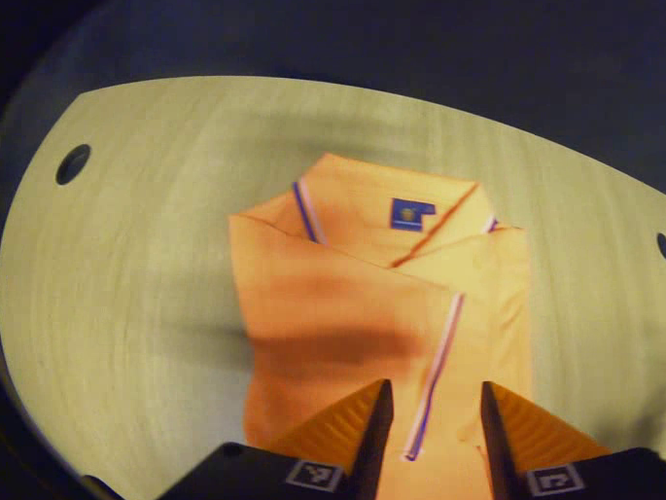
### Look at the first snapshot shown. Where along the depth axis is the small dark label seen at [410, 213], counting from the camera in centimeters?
Depth: 25.4 cm.

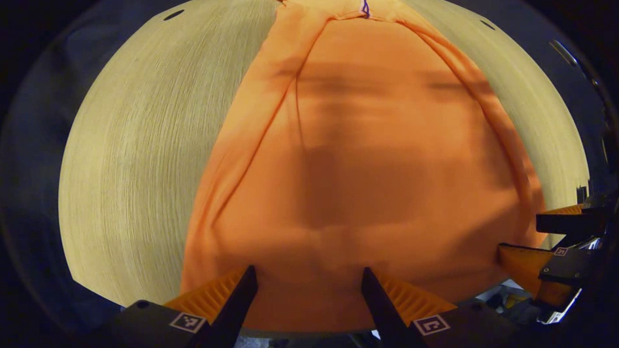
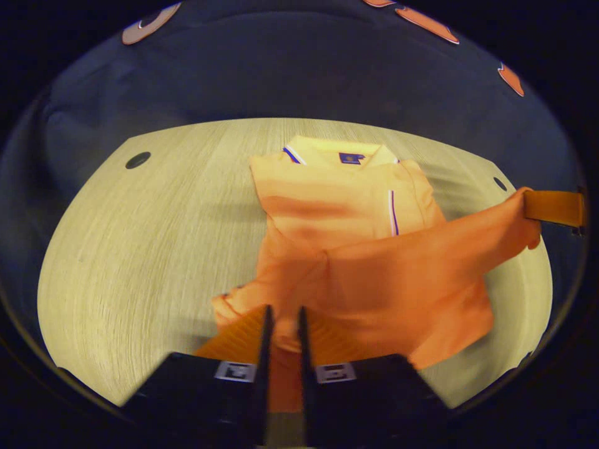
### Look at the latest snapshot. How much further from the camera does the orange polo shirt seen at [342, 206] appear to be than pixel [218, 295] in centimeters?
The orange polo shirt seen at [342, 206] sits 7.2 cm further back.

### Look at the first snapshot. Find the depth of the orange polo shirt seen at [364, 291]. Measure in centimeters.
Looks like 22.5 cm.

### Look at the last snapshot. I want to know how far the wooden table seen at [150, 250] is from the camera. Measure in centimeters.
It's roughly 17.6 cm from the lens.

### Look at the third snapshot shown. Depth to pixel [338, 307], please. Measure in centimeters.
14.7 cm or so.

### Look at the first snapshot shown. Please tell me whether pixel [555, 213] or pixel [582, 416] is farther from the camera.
That's pixel [555, 213].

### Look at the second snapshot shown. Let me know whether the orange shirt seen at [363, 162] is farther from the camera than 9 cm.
Yes.

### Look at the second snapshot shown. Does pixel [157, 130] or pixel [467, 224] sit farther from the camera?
Pixel [157, 130] is further.

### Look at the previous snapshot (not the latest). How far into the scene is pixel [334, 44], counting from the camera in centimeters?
19.0 cm.

